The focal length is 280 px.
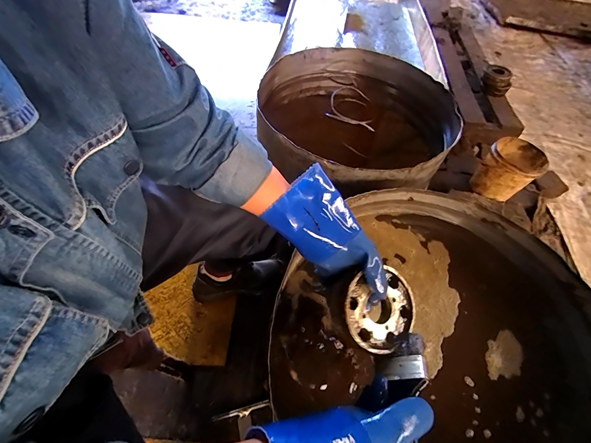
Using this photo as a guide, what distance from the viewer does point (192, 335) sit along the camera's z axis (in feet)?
2.309

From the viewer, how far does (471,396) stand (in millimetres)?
436

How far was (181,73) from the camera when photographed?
0.991ft

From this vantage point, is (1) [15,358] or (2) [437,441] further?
(2) [437,441]

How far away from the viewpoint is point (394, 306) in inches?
15.90

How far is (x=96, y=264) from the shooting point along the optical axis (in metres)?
0.237

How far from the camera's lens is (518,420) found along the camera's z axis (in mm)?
421

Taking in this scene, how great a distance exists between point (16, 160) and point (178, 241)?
0.834 feet

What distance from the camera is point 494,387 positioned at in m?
0.444

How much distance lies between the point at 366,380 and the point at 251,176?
0.359 meters

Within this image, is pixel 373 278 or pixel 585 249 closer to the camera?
pixel 373 278

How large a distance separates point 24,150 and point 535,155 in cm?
110.0

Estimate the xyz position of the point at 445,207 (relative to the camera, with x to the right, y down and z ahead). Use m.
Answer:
(0.309, -0.028, 0.580)

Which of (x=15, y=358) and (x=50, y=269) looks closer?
(x=15, y=358)

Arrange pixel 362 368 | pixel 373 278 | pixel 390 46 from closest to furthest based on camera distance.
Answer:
pixel 373 278, pixel 362 368, pixel 390 46

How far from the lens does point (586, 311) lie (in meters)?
0.458

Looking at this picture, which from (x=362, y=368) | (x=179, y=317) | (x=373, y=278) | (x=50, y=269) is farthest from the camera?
(x=179, y=317)

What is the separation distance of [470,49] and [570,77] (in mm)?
436

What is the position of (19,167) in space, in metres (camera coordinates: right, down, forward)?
(-0.171, -0.033, 0.175)

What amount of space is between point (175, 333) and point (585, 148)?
1.522 m

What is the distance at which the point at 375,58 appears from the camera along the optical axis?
0.860m

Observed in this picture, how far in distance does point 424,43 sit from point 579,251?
3.184ft

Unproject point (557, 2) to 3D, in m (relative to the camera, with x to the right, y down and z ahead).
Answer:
(1.541, -1.289, 1.657)
